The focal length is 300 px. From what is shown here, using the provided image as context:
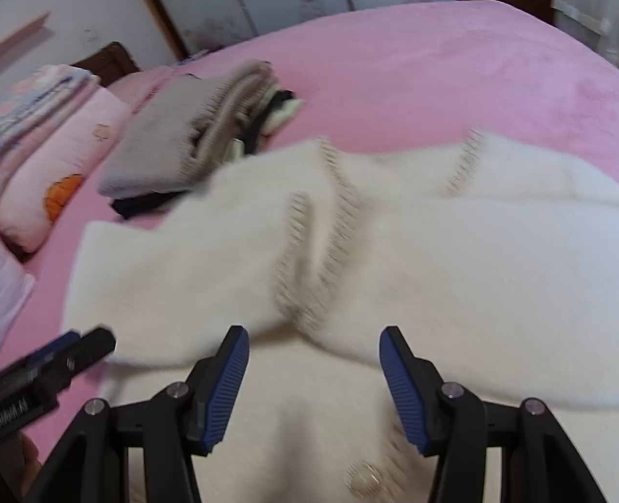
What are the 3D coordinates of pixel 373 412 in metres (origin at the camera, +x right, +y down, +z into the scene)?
(0.038, 0.097, 0.157)

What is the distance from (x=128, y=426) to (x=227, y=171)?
12.41 inches

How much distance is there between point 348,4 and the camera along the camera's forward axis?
1.414 meters

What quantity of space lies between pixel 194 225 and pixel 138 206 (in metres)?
0.174

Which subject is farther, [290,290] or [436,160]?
[436,160]

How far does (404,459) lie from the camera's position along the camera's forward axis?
13.3 cm

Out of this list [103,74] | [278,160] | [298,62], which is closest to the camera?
[278,160]

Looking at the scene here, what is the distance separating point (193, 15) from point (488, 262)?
8.150ft

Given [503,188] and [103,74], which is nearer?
[503,188]

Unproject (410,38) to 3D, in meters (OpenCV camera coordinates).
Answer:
(0.251, -0.534, 0.569)

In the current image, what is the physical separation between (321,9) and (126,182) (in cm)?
189.6

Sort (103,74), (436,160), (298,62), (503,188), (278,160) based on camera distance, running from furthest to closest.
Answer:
(103,74) > (298,62) > (278,160) > (436,160) > (503,188)

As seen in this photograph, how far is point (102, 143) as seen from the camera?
0.743m

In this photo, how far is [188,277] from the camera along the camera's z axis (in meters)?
0.268

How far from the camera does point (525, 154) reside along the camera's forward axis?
22.7 centimetres

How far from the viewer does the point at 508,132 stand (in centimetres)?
26.9

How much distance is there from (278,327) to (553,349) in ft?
0.642

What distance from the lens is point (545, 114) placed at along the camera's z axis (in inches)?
10.53

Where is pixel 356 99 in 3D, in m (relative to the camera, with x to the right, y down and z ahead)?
(0.072, -0.237, 0.416)

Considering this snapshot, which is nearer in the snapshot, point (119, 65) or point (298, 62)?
point (298, 62)

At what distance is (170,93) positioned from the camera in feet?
1.558

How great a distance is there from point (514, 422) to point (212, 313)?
0.224 metres

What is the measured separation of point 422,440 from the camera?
63 millimetres
